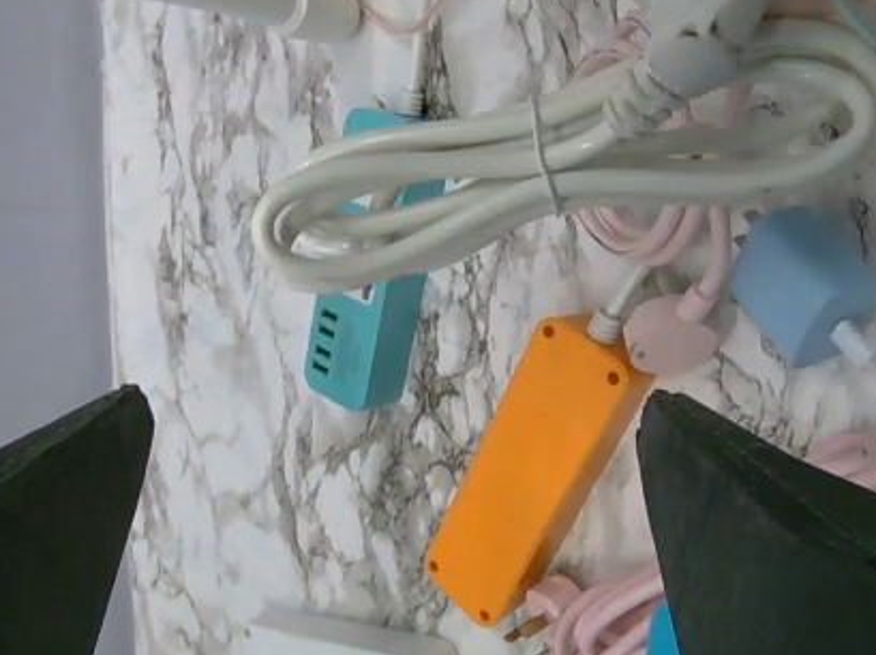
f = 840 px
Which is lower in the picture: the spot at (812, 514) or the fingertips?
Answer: The spot at (812, 514)
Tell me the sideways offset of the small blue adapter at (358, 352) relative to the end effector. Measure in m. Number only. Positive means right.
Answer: -0.034
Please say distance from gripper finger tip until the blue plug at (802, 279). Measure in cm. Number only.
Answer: 20.9
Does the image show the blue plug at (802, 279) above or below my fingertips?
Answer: Above
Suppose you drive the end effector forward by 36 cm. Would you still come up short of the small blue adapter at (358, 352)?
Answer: No
